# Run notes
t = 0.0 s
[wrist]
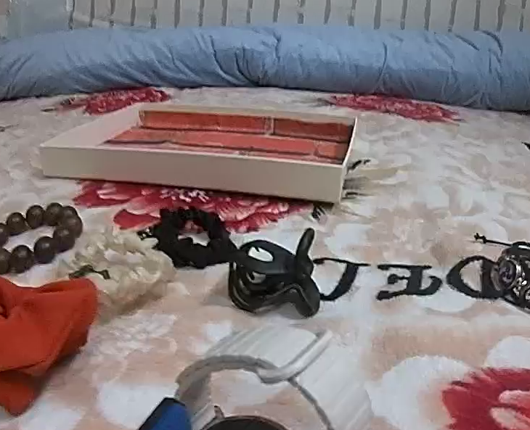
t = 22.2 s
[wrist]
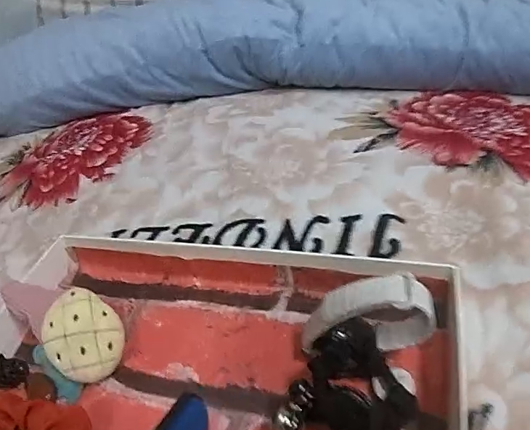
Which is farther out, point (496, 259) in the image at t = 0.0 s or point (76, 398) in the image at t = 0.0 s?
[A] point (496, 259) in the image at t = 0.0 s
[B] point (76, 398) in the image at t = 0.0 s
[A]
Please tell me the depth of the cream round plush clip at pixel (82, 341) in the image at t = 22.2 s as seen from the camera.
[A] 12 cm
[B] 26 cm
[B]
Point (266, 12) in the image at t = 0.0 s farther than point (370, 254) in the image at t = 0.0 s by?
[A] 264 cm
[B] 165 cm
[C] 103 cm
[C]
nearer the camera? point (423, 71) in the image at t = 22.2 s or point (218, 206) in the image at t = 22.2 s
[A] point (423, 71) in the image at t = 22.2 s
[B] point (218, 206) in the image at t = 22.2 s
[B]
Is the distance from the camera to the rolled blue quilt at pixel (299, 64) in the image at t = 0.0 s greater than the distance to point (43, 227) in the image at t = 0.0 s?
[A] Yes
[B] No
[A]
